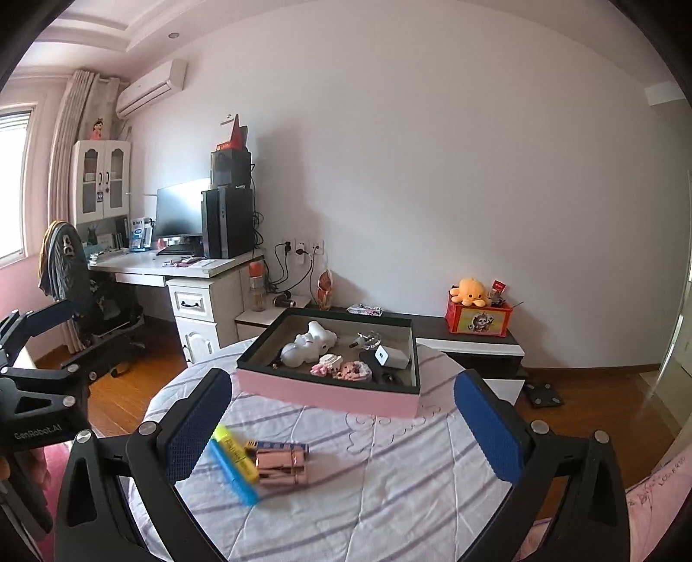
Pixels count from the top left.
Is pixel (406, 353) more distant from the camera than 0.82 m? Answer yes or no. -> No.
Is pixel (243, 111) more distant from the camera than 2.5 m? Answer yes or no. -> No.
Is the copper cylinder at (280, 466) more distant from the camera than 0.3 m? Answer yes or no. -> No.
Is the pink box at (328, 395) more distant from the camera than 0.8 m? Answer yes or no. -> No.
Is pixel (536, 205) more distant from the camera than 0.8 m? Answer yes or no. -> Yes.
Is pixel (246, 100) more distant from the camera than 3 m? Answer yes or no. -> No.
